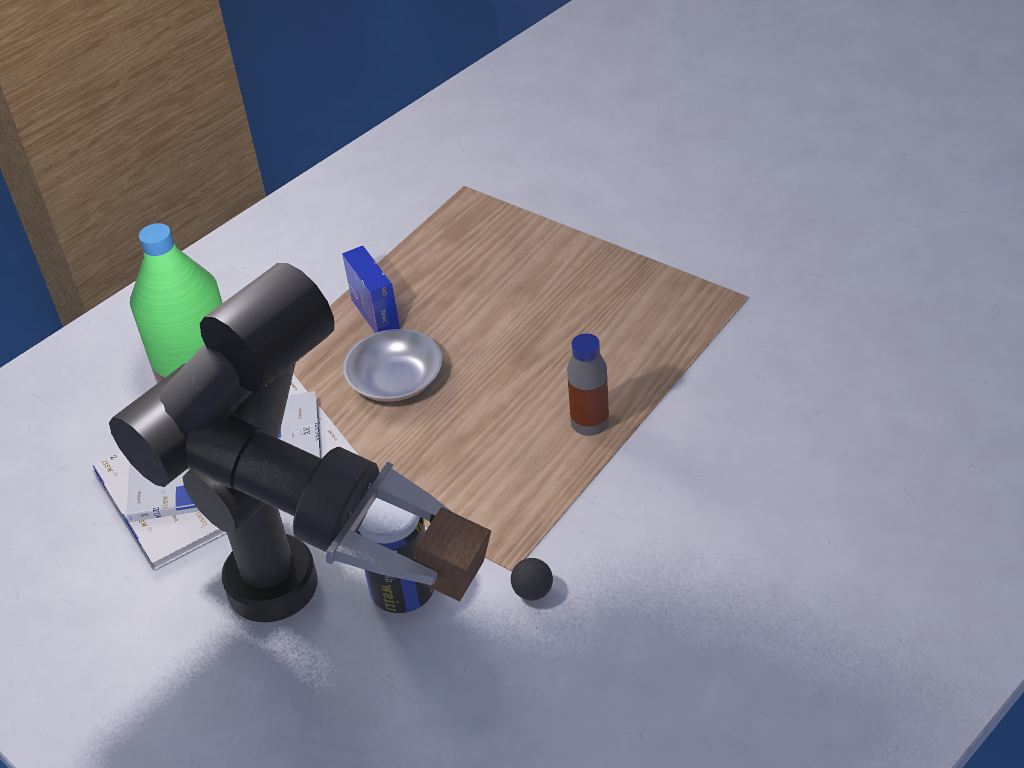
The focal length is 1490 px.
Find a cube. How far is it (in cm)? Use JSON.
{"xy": [453, 551], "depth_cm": 117.9}
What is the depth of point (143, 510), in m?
1.60
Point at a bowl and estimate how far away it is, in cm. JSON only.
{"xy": [392, 364], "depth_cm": 175.5}
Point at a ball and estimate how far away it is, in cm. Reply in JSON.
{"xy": [531, 579], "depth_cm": 147.8}
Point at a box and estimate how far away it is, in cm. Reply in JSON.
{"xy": [370, 290], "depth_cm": 174.0}
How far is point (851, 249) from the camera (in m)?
1.85
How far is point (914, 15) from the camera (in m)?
2.20
